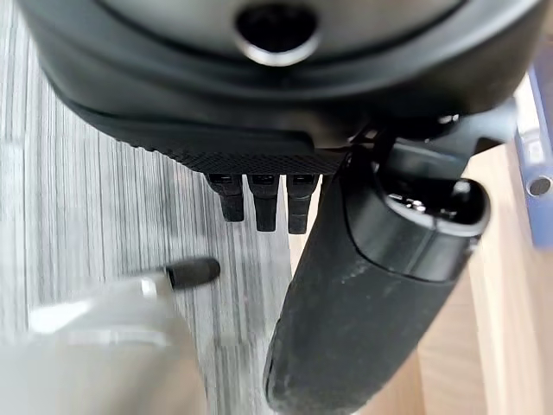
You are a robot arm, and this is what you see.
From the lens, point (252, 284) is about 61.8 centimeters away.
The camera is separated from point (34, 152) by 49.7 centimeters.
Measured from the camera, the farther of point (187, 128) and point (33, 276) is point (33, 276).
